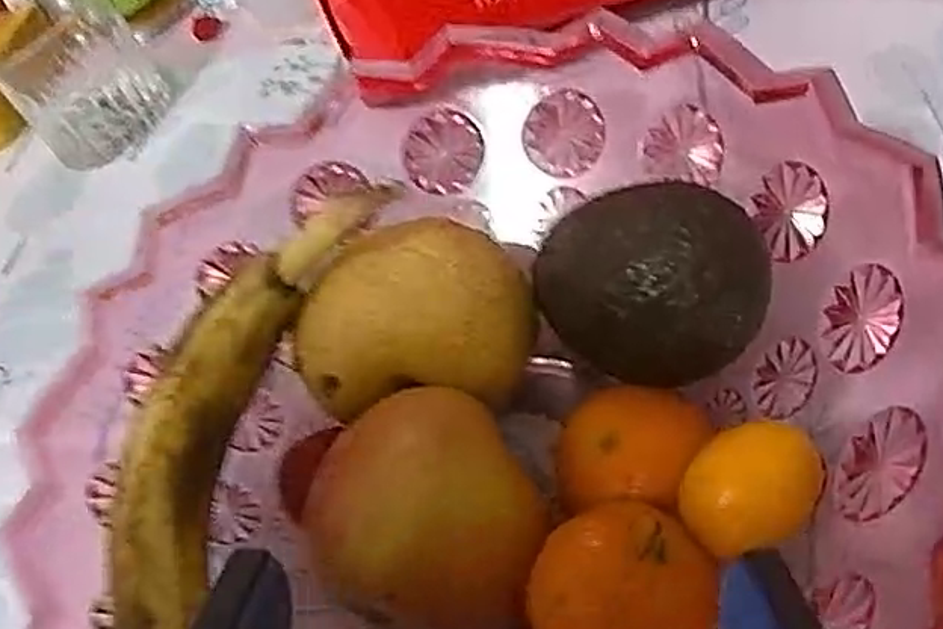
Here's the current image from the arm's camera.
Sorting the image centre and the avocado by x descending, which comes first, the centre or the object?
the object

To drag a selection box from the center of the banana to the center of the avocado in top-origin pixel coordinates, would the y displacement be positive or negative?
negative

Counting items across the picture from one side, which side, left or right, should you count from for the banana to be counted after the avocado?
right

If someone behind the camera can't find the apple, should I say check to the left or right of the banana?
right

